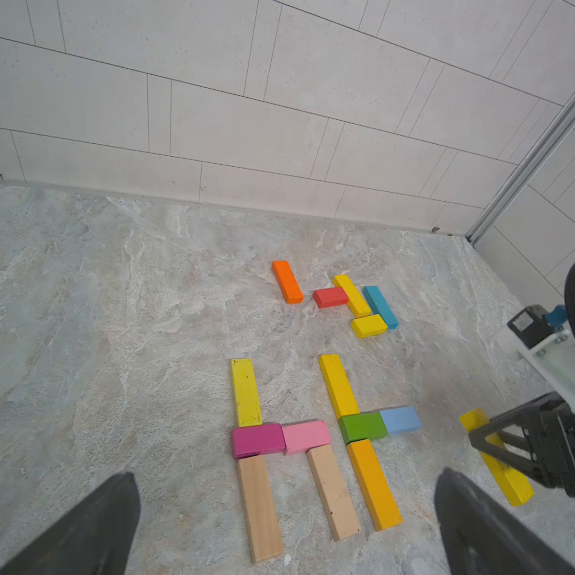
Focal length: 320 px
Prompt: Which way to the green block from the tool tip, left or right?
Response: right

Prompt: Tell me the along-axis distance from the gripper's tips to the green block.
Response: 9.5 in

Prompt: Should the jaws be shifted right to match up with the orange-yellow bar near (374, 486)? (Y/N)
Response: Y

Prompt: From the wrist camera view, is the golden yellow bar near (337, 386) on the gripper's left side? (Y/N)
Response: N

Prompt: Moving forward 20 in along where it's aimed, does the hand stay short of the golden yellow bar near (337, 386)? (Y/N)
Response: N

